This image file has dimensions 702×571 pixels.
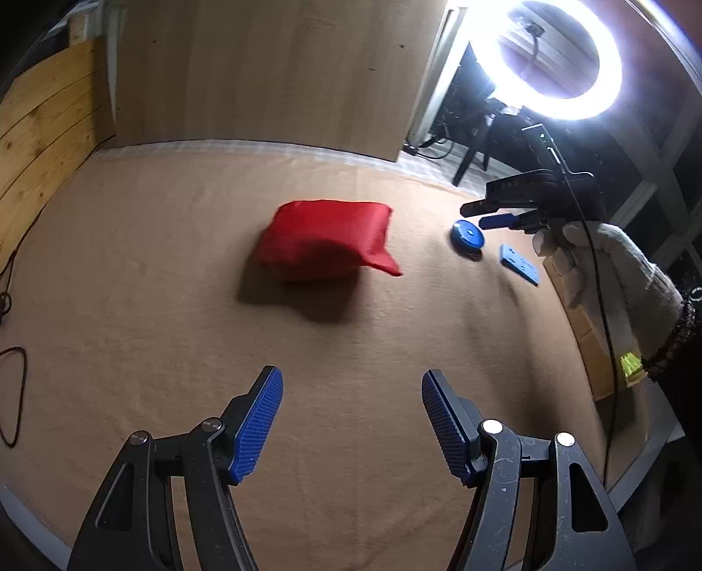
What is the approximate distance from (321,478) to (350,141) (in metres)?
0.452

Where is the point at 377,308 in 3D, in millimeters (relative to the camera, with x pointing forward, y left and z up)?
(248, -22, -9)

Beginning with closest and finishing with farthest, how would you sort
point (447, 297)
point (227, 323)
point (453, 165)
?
point (227, 323)
point (447, 297)
point (453, 165)

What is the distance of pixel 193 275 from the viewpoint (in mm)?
219

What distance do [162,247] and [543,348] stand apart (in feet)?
1.494

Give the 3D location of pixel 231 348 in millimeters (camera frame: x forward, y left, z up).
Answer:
(195, 96, -39)

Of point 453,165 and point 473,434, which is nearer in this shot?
point 473,434

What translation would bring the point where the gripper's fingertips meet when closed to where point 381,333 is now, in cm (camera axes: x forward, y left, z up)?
(10.4, -2.5, 0.4)

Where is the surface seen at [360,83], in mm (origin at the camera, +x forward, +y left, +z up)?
(317, -12, 330)

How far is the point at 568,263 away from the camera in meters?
0.197

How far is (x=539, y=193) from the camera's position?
20.0 cm

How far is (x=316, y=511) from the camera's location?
0.470ft

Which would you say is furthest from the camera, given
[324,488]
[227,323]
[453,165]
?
[453,165]

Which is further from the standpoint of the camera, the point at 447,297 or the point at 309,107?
the point at 309,107

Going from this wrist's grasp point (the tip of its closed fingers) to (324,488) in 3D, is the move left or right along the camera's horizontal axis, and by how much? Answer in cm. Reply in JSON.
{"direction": "left", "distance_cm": 1.9}

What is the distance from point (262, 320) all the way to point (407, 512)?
194 millimetres

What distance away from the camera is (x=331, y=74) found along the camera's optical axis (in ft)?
0.993

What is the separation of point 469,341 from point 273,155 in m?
0.364

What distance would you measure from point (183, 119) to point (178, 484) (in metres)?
0.503

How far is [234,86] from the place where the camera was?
0.967ft

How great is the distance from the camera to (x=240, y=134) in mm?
359

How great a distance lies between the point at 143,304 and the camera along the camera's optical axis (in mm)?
190

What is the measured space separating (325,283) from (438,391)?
0.561ft

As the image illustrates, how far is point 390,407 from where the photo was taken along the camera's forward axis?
19.9cm

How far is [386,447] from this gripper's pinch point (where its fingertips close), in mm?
96

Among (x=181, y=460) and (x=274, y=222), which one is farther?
(x=274, y=222)

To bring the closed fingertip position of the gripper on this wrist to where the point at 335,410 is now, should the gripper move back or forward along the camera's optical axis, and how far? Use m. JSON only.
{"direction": "forward", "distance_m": 0.059}
